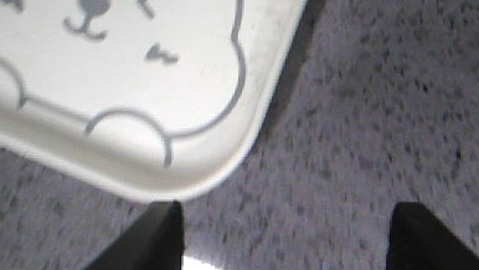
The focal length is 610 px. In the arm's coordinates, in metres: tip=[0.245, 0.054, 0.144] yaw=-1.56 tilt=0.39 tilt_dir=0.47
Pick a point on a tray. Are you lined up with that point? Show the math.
Tray: pixel (97, 10)
Spot straight below the gripper: (326, 182)
Error right in the picture ≈ -0.078 m
Error up in the picture ≈ 0.054 m
Picture right, in the arm's axes = (cos(yaw), sin(yaw)) = (cos(-1.56), sin(-1.56)) = (0.011, -1.000)
Picture up, in the arm's axes = (-sin(yaw), cos(yaw)) = (1.000, 0.011)
Move = error right * picture right + error up * picture up = -0.078 * (0.011, -1.000) + 0.054 * (1.000, 0.011) = (0.053, 0.079) m
Target = tip + move = (0.245, 0.054) + (0.053, 0.079) = (0.298, 0.133) m
Length of the move = sqrt(0.053^2 + 0.079^2) = 0.095 m
Lined up (within 0.02 m)? 0.095 >= 0.02, so no
